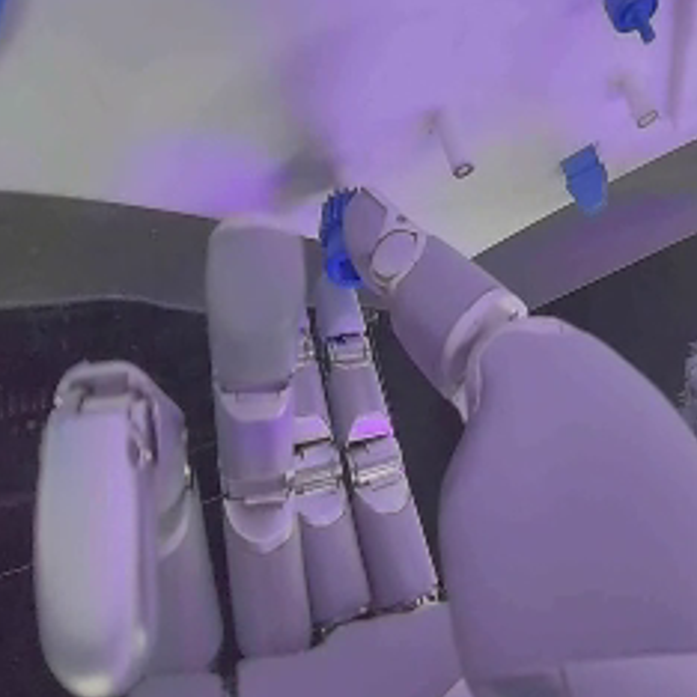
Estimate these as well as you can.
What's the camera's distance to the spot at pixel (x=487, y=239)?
25.1 centimeters

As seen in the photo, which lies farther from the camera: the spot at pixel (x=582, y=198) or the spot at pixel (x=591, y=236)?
the spot at pixel (x=591, y=236)

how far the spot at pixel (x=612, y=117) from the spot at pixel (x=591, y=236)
19.8 centimeters

